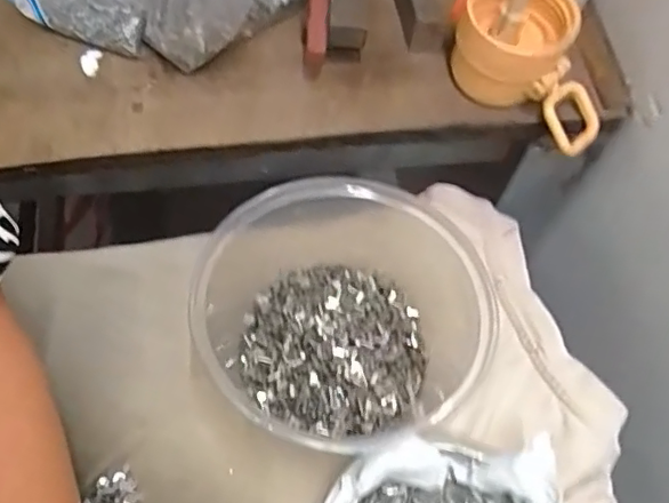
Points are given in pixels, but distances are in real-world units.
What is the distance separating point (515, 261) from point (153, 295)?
0.727ft

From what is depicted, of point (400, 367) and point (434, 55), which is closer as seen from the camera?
point (400, 367)

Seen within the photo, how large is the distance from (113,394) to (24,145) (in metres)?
0.168

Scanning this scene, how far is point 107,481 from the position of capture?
312mm

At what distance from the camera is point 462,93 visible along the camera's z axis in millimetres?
444

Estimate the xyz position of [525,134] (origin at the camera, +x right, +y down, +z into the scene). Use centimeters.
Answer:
(12.2, -7.2, 45.0)

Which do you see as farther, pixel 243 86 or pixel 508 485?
pixel 243 86

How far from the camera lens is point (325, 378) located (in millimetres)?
339

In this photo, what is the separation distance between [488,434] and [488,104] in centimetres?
21.0

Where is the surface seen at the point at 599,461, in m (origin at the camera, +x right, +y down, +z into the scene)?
(0.142, 0.114, 0.347)

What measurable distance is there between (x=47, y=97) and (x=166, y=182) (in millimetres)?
93

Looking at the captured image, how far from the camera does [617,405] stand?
353 mm

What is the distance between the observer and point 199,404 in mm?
341

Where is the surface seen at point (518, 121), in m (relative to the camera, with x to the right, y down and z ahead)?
(0.116, -0.079, 0.445)

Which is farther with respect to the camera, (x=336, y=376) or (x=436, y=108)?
(x=436, y=108)

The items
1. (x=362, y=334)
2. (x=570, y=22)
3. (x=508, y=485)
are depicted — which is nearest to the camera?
(x=508, y=485)

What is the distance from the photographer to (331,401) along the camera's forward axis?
33.6cm

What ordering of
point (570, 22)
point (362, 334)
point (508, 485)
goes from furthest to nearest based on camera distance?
point (570, 22), point (362, 334), point (508, 485)

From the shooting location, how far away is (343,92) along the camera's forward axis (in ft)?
1.453

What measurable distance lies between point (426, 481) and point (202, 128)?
9.83 inches

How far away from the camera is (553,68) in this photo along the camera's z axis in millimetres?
407

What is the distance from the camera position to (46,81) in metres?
0.417

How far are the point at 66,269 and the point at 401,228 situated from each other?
21.8 centimetres
